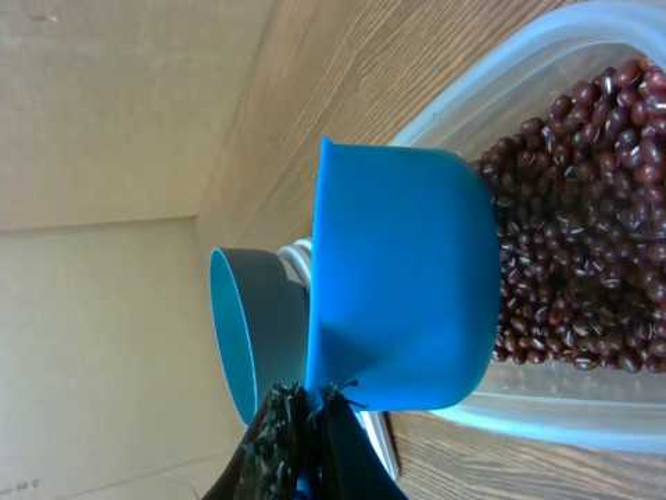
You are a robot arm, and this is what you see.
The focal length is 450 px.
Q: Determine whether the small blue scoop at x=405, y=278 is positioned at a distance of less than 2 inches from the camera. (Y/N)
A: N
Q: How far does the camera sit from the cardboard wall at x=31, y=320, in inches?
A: approximately 38.4 inches
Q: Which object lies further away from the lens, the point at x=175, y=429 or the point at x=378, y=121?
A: the point at x=175, y=429
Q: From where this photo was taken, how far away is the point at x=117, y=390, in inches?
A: approximately 40.7 inches
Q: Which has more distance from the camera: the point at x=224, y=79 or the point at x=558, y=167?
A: the point at x=224, y=79
